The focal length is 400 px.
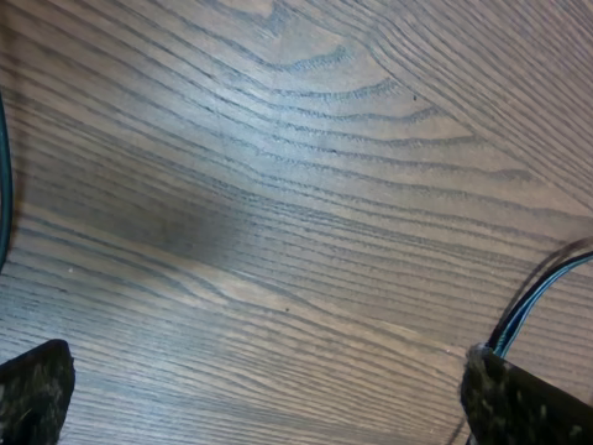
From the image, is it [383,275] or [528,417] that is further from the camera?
[383,275]

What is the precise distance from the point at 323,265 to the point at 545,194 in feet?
0.519

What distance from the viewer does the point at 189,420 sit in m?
0.217

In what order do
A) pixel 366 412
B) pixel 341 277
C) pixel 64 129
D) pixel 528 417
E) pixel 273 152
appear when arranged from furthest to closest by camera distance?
1. pixel 366 412
2. pixel 341 277
3. pixel 273 152
4. pixel 64 129
5. pixel 528 417

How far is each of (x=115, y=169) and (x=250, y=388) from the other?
0.458ft

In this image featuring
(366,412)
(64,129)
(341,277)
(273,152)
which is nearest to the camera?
(64,129)

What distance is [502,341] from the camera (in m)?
0.289

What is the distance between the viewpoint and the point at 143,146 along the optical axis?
17.2 centimetres

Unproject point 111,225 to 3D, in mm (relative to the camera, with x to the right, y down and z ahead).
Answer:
(-83, 1, 175)

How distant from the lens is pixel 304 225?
21.0cm

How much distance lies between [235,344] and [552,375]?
262 mm

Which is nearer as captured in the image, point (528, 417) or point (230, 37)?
point (528, 417)

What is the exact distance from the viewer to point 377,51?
0.655 ft

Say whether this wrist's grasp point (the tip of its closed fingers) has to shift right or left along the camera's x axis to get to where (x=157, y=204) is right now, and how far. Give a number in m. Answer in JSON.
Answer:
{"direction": "left", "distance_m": 0.057}

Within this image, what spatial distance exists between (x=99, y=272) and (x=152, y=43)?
103 mm

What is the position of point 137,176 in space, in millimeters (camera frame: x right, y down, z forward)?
(-70, -21, 174)

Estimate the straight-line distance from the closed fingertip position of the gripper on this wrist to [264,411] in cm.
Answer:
15.9

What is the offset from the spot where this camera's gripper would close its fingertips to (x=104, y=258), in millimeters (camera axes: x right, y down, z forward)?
(-81, -17, 83)

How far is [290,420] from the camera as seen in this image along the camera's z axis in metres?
0.242

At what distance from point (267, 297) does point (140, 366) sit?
0.073 m

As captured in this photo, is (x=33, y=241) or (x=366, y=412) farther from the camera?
(x=366, y=412)

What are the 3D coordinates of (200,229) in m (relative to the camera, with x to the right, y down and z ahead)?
(-0.046, 0.003, 0.191)

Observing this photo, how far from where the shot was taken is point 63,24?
0.490 feet

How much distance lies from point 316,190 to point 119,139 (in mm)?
97

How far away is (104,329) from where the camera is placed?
187mm

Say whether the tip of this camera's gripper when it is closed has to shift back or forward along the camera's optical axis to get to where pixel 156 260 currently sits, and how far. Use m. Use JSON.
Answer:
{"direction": "forward", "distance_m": 0.092}

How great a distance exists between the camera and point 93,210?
17.1 cm
